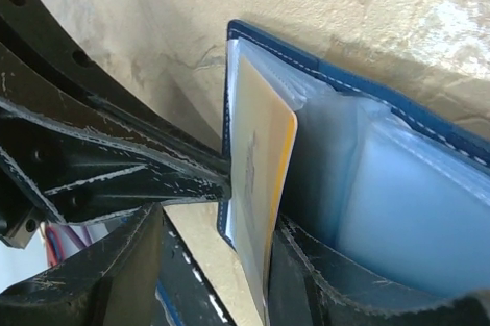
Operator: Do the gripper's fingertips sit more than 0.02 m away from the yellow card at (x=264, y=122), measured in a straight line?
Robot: Yes.
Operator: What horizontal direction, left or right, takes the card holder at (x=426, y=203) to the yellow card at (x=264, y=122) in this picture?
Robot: Left.
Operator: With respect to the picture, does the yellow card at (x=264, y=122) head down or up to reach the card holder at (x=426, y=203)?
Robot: Down.
